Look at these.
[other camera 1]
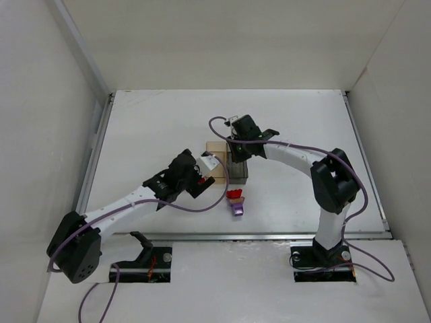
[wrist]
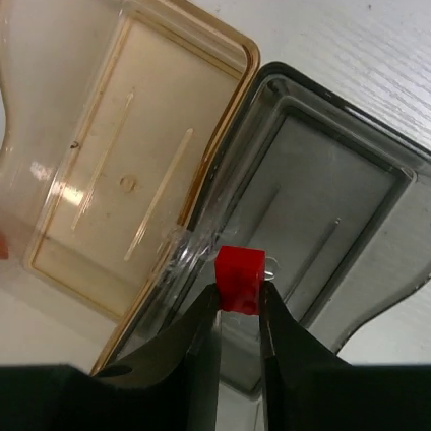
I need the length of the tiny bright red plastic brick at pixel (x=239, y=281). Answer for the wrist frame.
2.4 centimetres

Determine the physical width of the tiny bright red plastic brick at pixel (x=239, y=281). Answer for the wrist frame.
1.6 centimetres

